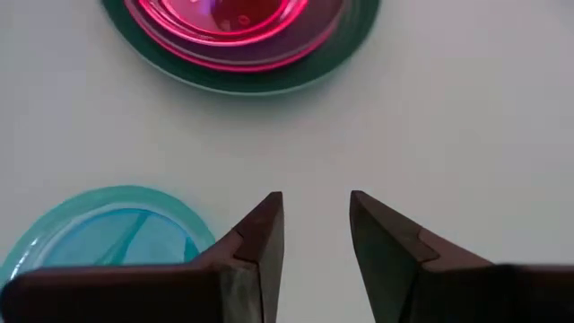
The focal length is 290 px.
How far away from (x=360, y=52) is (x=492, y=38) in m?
0.157

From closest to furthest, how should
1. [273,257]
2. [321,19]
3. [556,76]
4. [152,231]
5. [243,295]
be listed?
[243,295] < [273,257] < [152,231] < [321,19] < [556,76]

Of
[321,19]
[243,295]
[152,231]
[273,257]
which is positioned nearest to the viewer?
[243,295]

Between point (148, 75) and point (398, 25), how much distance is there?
0.860 feet

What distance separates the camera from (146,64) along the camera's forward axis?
27.3cm

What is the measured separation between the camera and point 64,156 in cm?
24.4

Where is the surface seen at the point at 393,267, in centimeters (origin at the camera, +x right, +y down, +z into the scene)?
(2.7, 2.5, 7.0)

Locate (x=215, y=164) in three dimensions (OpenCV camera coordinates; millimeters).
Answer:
(-57, 2, 260)

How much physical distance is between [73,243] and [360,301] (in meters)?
0.239

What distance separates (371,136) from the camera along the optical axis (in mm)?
281

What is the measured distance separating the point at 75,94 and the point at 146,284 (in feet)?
0.941

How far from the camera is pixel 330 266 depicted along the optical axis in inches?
9.93

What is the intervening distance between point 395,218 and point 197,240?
194mm

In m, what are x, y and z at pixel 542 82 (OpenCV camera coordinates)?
(0.284, -0.087, 0.316)

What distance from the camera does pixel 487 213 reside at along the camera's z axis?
27.7 cm

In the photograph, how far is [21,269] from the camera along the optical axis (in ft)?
0.718

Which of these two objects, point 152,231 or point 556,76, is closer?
point 152,231

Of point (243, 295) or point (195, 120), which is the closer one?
point (243, 295)

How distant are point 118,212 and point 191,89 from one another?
0.407 ft

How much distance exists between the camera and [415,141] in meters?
0.285

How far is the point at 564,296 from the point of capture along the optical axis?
0.114 ft

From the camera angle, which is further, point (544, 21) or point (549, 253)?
point (544, 21)

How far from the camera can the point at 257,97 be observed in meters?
0.279
